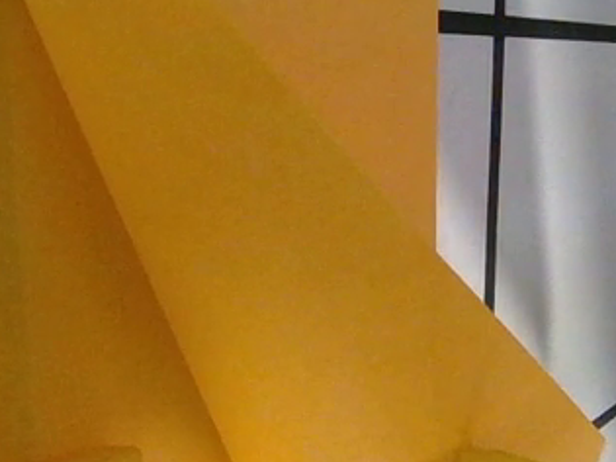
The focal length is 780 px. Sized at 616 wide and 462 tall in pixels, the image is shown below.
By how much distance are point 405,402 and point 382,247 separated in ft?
0.064

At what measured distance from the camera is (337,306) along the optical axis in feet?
0.293

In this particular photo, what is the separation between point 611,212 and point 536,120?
4.8 cm

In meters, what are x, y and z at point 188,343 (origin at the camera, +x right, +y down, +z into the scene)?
(-0.014, 0.013, 0.093)

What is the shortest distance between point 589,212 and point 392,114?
0.273 feet

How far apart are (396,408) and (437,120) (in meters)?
0.058

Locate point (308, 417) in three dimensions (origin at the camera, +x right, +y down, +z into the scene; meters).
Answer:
(0.000, 0.022, 0.094)

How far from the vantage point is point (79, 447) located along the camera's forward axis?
92 mm

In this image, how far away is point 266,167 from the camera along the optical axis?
0.083 metres

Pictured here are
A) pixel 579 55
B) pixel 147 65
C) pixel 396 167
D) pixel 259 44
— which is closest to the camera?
pixel 147 65

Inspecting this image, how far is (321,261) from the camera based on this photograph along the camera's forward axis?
8.7 centimetres

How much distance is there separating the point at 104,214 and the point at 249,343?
2.3cm

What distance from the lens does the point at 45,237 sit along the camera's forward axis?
3.33 inches

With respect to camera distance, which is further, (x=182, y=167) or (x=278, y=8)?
(x=278, y=8)

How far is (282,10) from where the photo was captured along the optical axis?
0.343 ft

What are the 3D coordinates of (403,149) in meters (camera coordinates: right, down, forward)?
(0.016, -0.013, 0.128)

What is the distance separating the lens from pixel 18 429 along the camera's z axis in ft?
0.281

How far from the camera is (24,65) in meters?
0.080

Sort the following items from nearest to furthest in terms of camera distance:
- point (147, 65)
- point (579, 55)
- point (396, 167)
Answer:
1. point (147, 65)
2. point (396, 167)
3. point (579, 55)

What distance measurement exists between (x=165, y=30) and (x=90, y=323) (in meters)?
0.036

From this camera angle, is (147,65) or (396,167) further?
(396,167)

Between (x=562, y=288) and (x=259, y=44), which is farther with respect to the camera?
(x=562, y=288)

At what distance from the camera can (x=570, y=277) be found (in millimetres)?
183
